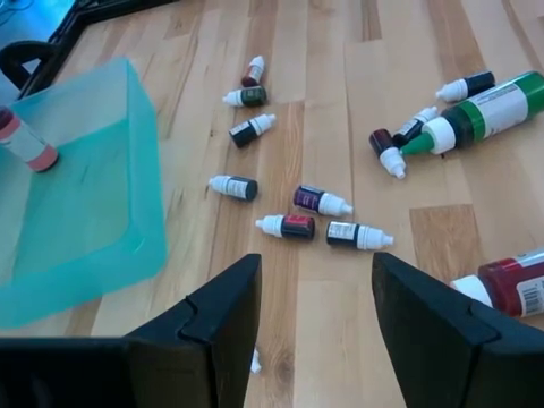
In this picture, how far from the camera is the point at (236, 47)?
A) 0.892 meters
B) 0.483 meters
B

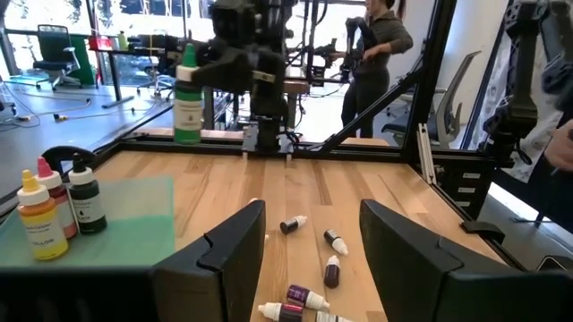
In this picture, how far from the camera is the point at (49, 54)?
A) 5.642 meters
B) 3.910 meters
B

